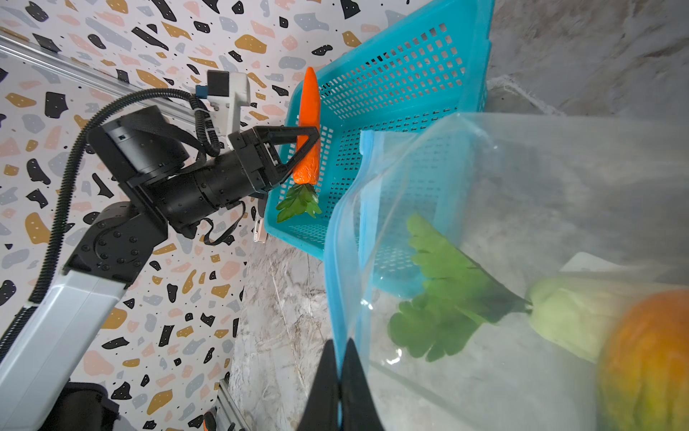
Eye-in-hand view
### Distance from point column 287, row 228 to the light blue zipper seen at column 332, row 262? Reply in plain English.
That's roughly 13.7 in.

### Distance from the carrot seen at column 310, row 111 to point column 228, row 158? Reply in plain English.
That's roughly 4.9 in.

### Distance from point column 272, row 219 to point column 68, row 403? Reply in plain English.
That's roughly 12.6 in.

